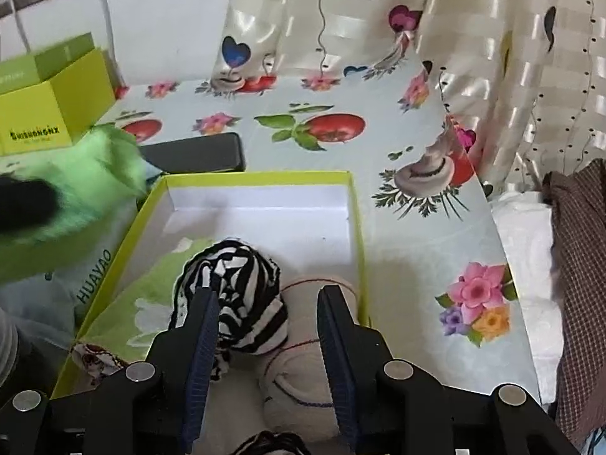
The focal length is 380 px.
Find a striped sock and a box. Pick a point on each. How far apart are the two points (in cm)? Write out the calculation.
Striped sock: at (235, 292), depth ≈ 16.8 cm
Box: at (353, 224), depth ≈ 25.5 cm
Gap in the image plane ≈ 7.7 cm
Depth gap = 25.5 - 16.8 = 8.7 cm
Total distance = √(gap in the image plane² + depth gap²) = √(7.7² + 8.7²) = 11.6 cm
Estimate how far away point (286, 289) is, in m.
0.18
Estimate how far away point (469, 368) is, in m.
0.17
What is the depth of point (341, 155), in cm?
36.6
